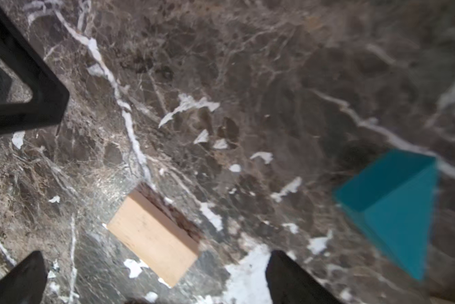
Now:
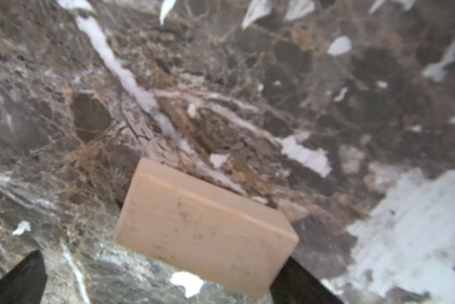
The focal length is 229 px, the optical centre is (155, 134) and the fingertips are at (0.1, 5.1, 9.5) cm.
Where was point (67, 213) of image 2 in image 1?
[82, 200]
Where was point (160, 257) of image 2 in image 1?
[126, 243]
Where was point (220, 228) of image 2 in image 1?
[160, 237]
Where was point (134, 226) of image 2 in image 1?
[119, 221]
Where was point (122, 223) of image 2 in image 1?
[115, 218]
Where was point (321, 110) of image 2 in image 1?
[222, 195]
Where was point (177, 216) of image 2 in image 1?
[141, 223]
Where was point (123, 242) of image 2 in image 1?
[110, 228]
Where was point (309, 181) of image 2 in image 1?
[210, 230]
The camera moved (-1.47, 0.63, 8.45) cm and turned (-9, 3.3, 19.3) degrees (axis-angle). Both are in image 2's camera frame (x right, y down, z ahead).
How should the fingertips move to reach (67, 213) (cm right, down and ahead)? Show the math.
Match in image 1: (82, 200)
Lens distortion: small
Corrected for the turn = (82, 200) rotated by (9, -3.3, -19.3) degrees = (90, 186)
Disparity in y = 186 - 213 = -27 px
Pixels from centre = 186 - 134 = 52 px
Depth = (focal length · move down - pixels from centre · move ahead) / disparity = (229 · 0.63 - 52 · 8.45) / (-27) = (144.27 - 439.4) / (-27) = -295.13 / (-27) = 10.9 cm
Right of the camera ≈ -4.2 cm
Down from the camera ≈ 3.5 cm
From the fingertips = (right, down, depth) - fingertips = (-4.2, 3.5, 10.9) - (0.1, 5.1, 9.5) = (-4.3, -1.6, 1.4) cm
Is that point where the fingertips would close? no
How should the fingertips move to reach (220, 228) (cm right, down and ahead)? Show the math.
Match in image 1: (160, 237)
Lens distortion: small, but non-square pixels can throw off triangulation
Depth by eye ≈ 7.9 cm
Right of the camera ≈ 2.2 cm
Down from the camera ≈ 3.0 cm
From the fingertips = (right, down, depth) - fingertips = (2.2, 3.0, 7.9) - (0.1, 5.1, 9.5) = (2.1, -2.1, -1.6) cm
Is that point where the fingertips would close? no
